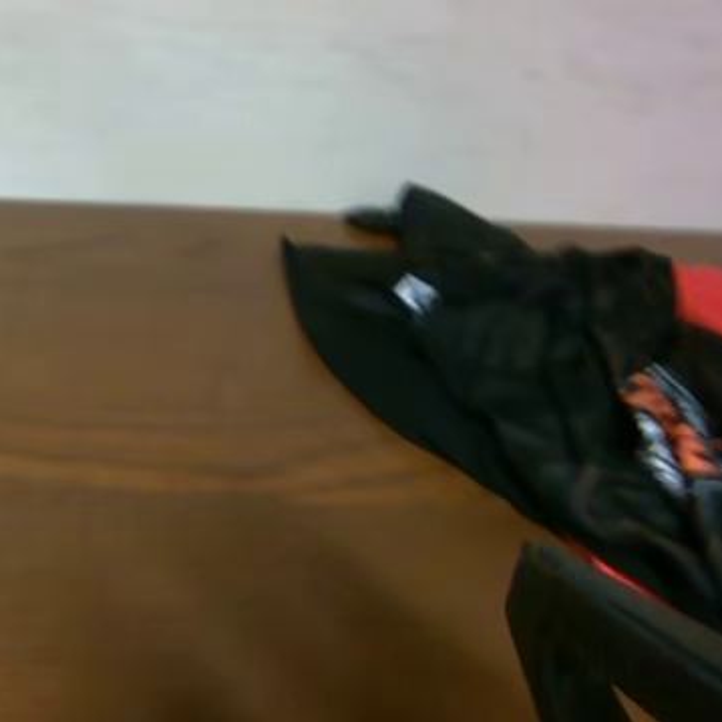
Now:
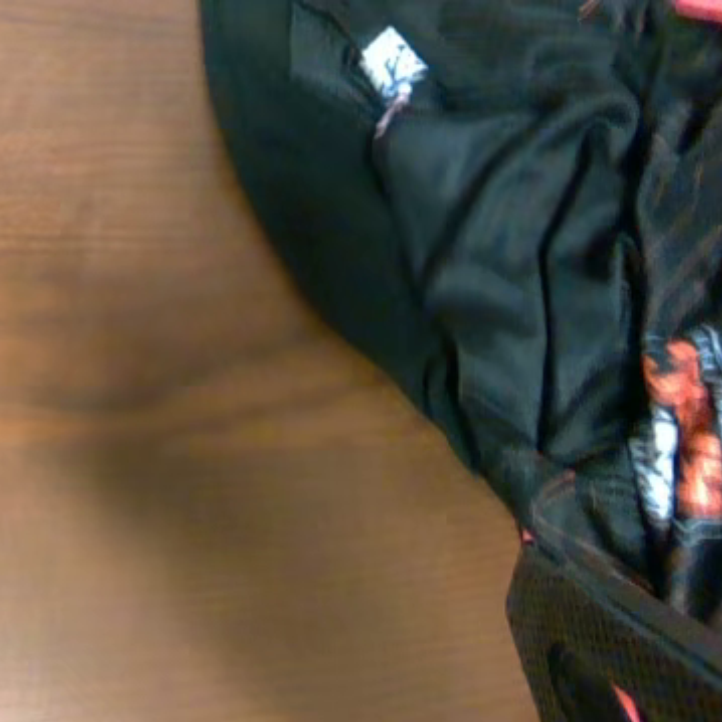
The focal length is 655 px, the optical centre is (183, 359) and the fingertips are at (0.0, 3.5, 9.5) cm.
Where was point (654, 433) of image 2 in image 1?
[643, 429]
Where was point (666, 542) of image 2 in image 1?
[688, 507]
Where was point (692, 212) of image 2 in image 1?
[628, 323]
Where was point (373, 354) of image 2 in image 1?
[436, 446]
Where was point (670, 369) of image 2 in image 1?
[636, 389]
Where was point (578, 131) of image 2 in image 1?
[540, 302]
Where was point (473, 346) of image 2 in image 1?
[507, 417]
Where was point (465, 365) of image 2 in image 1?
[504, 430]
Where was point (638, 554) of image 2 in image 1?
[671, 524]
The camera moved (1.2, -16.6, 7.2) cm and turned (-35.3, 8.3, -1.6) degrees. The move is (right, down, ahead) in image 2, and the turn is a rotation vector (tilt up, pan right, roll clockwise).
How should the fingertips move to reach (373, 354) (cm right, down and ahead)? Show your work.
Same point in image 1: (436, 446)
Lens distortion: small
Without the rotation = (436, 446) rotated by (35.3, -8.3, 1.6) degrees = (355, 27)
Shift in y = 27 − 354 = -327 px
Pixels from centre = 27 − 359 = -332 px
Depth = (focal length × move down − pixels from centre × move ahead) ÷ shift = (655 × (-16.6) − (-332) × 7.2) ÷ (-327) = (-10873 − (-2390.4)) ÷ (-327) = -8482.6 ÷ (-327) = 25.9 cm
Right of the camera = (x − centre x) × depth ÷ focal length = (373 − 183) × 25.9 ÷ 655 = 7.5 cm
Down from the camera = (y − centre y) × depth ÷ focal length = (354 − 359) × 25.9 ÷ 655 = -0.2 cm
From the fingertips = (right, down, depth) − fingertips = (7.5, -0.2, 25.9) − (0.0, 3.5, 9.5) = (7.5, -3.7, 16.4) cm
Would closing now pinch that exact spot? no
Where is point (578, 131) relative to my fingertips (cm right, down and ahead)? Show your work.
Same point in image 1: (540, 302)
Lens distortion: small
Without the rotation = (540, 302) rotated by (35.3, -8.3, 1.6) degrees = (511, -157)
Shift in y = -157 − 131 = -288 px
Pixels from centre = -157 − 359 = -516 px
Depth = (focal length × move down − pixels from centre × move ahead) ÷ shift = (655 × (-16.6) − (-516) × 7.2) ÷ (-288) = (-10873 − (-3715.2)) ÷ (-288) = -7157.8 ÷ (-288) = 24.9 cm
Right of the camera ≈ 15.2 cm
Down from the camera ≈ -8.8 cm
From the fingertips = (right, down, depth) − fingertips = (15.2, -8.8, 24.9) − (0.0, 3.5, 9.5) = (15.2, -12.3, 15.4) cm
Would closing now pinch that exact spot? no
